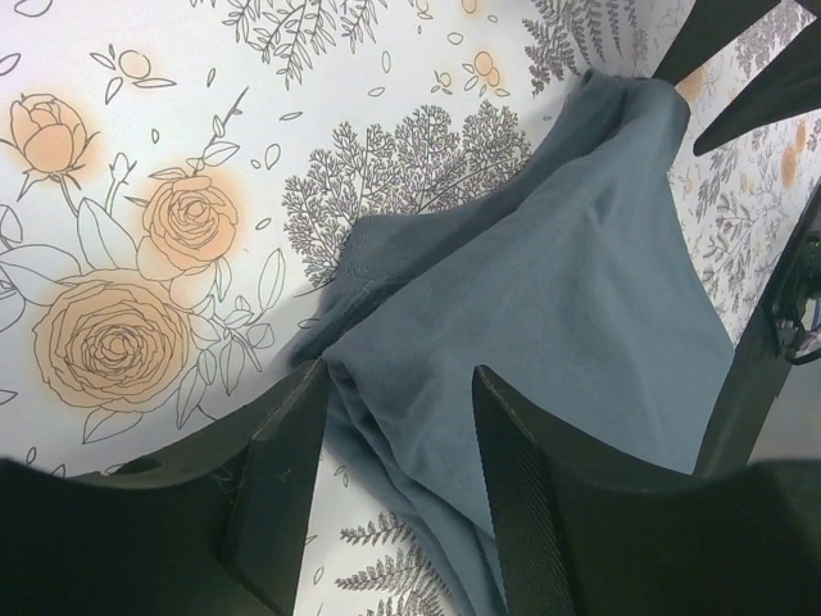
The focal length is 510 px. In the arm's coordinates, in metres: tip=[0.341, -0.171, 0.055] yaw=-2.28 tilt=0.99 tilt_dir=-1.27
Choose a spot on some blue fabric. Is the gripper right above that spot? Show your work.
Blue fabric: pixel (557, 281)
Going straight down, the gripper lands at: (355, 362)
Offset right in the picture ≈ 0.098 m
Offset up in the picture ≈ 0.025 m
Picture right, in the arm's axes = (cos(yaw), sin(yaw)) = (cos(-2.28), sin(-2.28)) = (-0.651, -0.759)
Picture up, in the arm's axes = (-sin(yaw), cos(yaw)) = (0.759, -0.651)
Move = offset right × picture right + offset up × picture up = 0.098 × (-0.651, -0.759) + 0.025 × (0.759, -0.651) = (-0.045, -0.091) m
Goal = tip + move = (0.341, -0.171) + (-0.045, -0.091) = (0.296, -0.262) m
Length of the move = √((-0.045)² + (-0.091)²) = 0.102 m
Lined up (within 0.02 m)? 0.102 ≥ 0.02, so no
